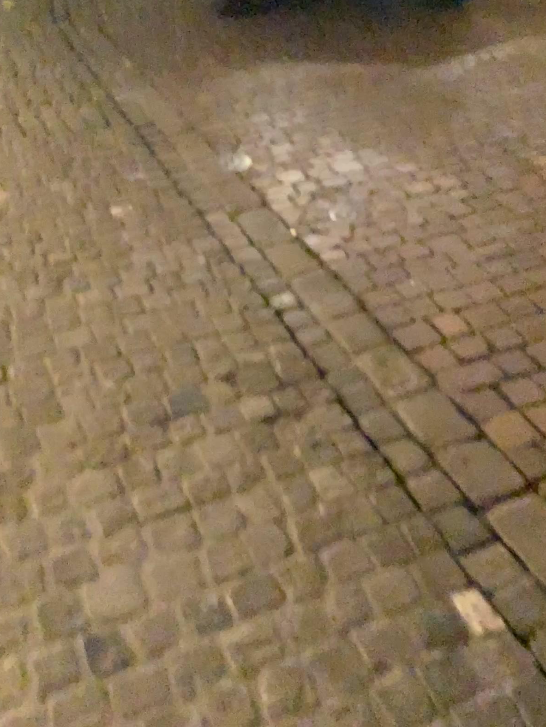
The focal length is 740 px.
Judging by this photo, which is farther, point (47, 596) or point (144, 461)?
point (144, 461)

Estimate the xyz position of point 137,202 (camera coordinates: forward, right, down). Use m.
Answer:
(2.93, -0.54, -0.64)

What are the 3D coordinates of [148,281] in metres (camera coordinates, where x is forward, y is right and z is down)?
(2.42, -0.41, -0.27)

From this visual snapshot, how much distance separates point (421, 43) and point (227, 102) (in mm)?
1638

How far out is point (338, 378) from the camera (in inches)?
78.7

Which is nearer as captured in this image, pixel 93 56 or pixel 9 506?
pixel 9 506

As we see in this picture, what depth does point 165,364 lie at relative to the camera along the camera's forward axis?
2.04 m

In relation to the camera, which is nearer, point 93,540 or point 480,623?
point 480,623

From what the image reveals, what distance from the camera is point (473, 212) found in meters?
2.74

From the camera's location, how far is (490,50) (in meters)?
4.60

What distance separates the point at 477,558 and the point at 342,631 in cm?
33

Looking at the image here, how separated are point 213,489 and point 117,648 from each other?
1.38 feet

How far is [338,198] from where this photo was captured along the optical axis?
2887 mm

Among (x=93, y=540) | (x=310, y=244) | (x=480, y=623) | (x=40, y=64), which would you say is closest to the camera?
(x=480, y=623)

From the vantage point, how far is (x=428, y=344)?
2103 millimetres

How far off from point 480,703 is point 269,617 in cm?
40

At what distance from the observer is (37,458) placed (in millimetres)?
1756

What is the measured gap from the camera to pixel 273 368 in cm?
204

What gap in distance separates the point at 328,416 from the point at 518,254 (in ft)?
3.43

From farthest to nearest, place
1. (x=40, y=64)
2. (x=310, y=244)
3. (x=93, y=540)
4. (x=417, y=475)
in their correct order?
(x=40, y=64) > (x=310, y=244) > (x=417, y=475) > (x=93, y=540)

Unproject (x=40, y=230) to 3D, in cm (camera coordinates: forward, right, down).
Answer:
(274, -86, -49)

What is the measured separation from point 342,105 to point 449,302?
191 cm

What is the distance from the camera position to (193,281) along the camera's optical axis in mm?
2414
